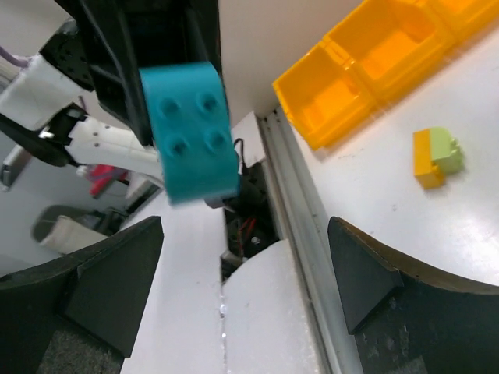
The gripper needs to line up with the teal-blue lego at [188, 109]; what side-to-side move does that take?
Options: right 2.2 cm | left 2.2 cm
left 2.2 cm
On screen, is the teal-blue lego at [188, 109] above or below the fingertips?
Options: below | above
above
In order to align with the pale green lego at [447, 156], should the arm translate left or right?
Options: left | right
right
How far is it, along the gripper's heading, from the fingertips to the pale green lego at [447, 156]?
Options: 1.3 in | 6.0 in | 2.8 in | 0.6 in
6.0 in
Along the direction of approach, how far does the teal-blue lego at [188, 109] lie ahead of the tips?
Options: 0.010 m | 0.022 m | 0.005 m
0.022 m
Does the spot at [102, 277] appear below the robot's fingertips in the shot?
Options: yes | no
yes
